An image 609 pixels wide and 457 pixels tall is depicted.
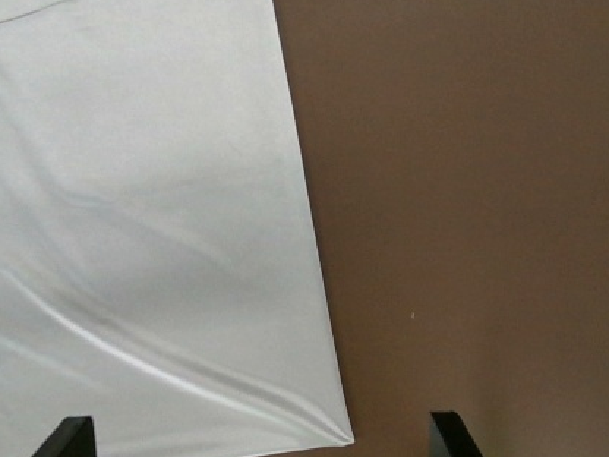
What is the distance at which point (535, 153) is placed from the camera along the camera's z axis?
590 mm

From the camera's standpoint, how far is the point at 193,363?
2.140 ft

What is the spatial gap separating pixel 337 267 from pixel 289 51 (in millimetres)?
233

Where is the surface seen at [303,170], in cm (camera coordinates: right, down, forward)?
(-0.1, -6.1, 59.3)

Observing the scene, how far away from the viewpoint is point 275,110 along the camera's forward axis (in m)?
0.574

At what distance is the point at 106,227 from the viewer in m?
0.606

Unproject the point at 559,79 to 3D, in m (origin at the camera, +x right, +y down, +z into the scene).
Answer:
(0.259, -0.151, 0.569)

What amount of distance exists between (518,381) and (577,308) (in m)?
0.109

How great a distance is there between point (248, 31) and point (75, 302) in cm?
34.9

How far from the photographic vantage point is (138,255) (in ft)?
2.020

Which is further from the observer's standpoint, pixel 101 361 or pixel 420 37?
pixel 101 361

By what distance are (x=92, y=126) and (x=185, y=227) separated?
5.51 inches

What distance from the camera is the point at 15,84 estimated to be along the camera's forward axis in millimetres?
562

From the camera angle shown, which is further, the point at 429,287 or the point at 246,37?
the point at 429,287

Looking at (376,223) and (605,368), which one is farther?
(605,368)

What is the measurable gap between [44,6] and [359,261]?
41.0 cm

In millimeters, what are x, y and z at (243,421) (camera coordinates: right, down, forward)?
(-72, 227, 671)

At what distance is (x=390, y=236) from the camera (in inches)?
24.19

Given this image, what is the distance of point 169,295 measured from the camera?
62.9cm

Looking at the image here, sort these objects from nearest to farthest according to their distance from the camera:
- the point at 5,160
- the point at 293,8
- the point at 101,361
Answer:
the point at 293,8 → the point at 5,160 → the point at 101,361

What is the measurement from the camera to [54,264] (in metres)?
0.617

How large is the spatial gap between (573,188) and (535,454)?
0.334m

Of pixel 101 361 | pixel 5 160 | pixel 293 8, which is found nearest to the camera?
pixel 293 8
